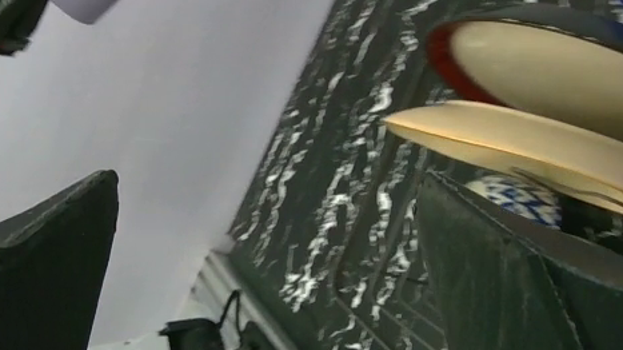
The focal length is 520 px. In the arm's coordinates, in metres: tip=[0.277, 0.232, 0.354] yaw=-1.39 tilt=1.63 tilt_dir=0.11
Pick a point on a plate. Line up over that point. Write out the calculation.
Plate: at (575, 160)
Where the gripper would land: below the picture
Gap right in the picture ~ 0.030 m
Gap up in the picture ~ 0.065 m
Picture right, in the arm's axes = (cos(yaw), sin(yaw)) = (cos(-1.39), sin(-1.39)) = (0.180, -0.984)
Picture up, in the arm's axes = (-sin(yaw), cos(yaw)) = (0.984, 0.180)
Move = gap right * picture right + gap up * picture up = 0.030 * (0.180, -0.984) + 0.065 * (0.984, 0.180) = (0.069, -0.018) m
Target = tip + move = (0.277, 0.232) + (0.069, -0.018) = (0.346, 0.214) m
Distance to move = sqrt(0.069**2 + (-0.018)**2) = 0.071 m
Lined up before the move (within 0.02 m)? 0.071 >= 0.02, so no
